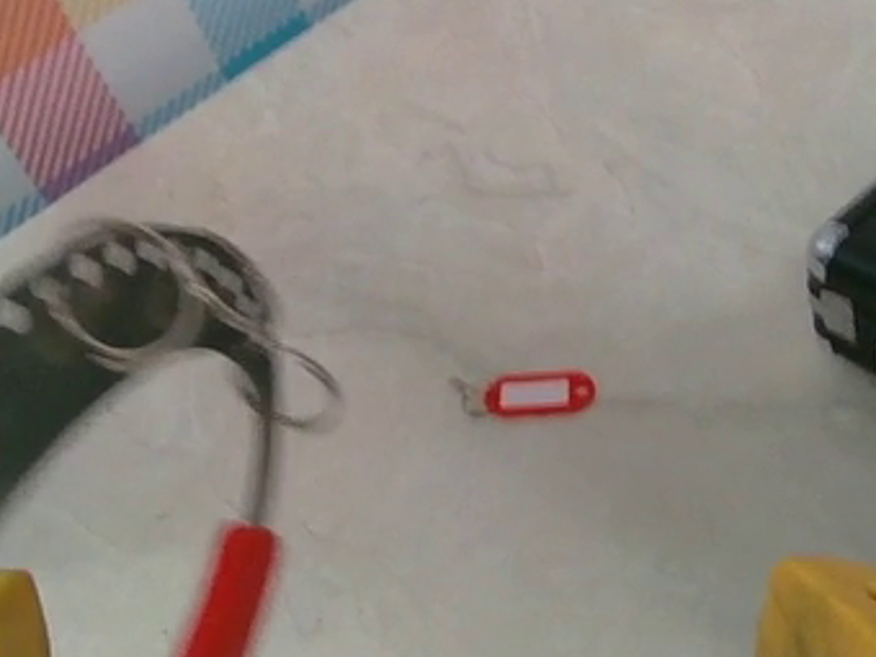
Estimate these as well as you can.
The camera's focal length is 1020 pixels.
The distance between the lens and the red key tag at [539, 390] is 44.6 centimetres.
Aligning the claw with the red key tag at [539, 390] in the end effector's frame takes 6.6 centimetres to the right and 18.4 centimetres down.
